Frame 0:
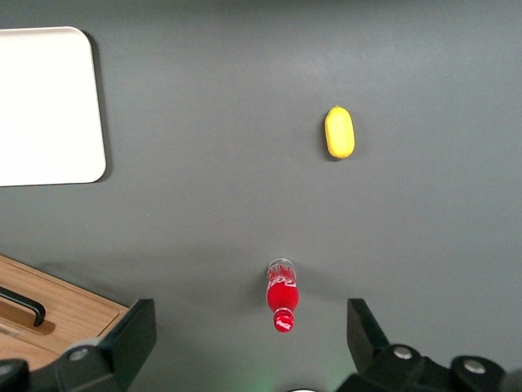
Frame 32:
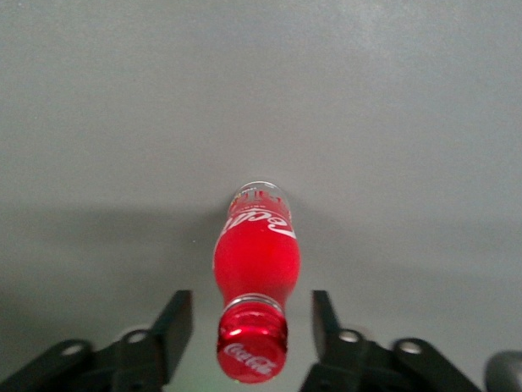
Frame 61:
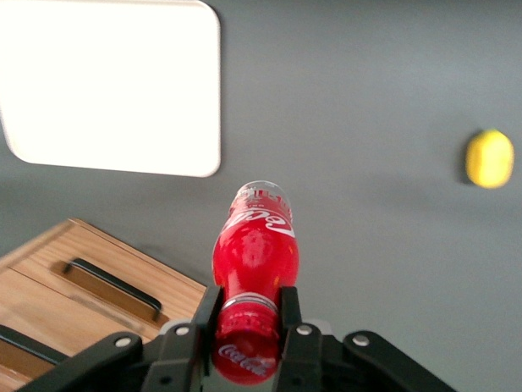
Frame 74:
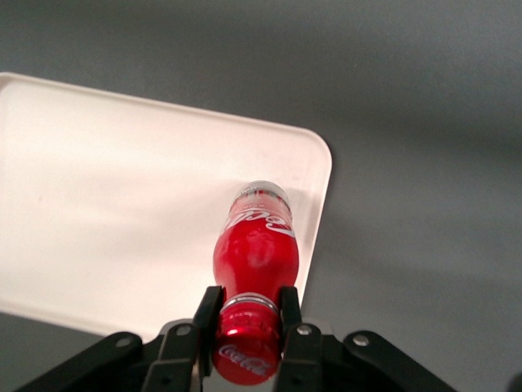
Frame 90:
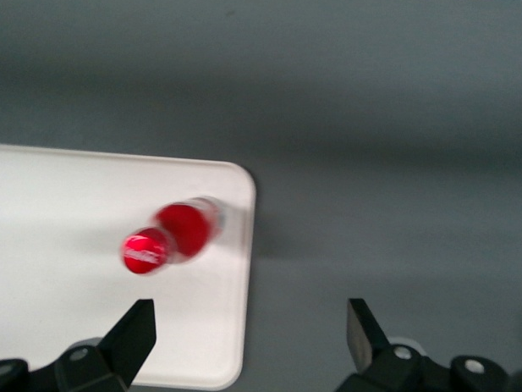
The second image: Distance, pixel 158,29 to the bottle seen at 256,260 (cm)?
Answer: 20.5
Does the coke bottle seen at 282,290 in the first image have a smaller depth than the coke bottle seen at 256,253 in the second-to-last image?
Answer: No.
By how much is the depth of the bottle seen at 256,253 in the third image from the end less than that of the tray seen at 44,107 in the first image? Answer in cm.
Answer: 41.8
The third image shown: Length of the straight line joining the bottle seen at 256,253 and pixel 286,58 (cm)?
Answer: 39.8
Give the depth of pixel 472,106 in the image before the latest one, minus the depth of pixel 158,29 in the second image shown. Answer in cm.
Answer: 5.6
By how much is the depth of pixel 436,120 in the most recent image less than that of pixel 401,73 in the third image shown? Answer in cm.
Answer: 9.0
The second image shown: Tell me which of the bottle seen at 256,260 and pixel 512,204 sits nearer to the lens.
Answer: bottle seen at 256,260
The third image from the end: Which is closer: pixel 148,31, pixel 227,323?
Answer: pixel 227,323
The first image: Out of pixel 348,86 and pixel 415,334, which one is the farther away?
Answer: pixel 415,334
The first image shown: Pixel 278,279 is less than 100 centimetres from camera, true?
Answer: Yes.
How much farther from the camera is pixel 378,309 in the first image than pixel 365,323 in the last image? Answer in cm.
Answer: 53.6
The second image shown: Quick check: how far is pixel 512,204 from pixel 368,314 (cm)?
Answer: 17.4
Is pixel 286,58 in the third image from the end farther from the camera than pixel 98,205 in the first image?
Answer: No.
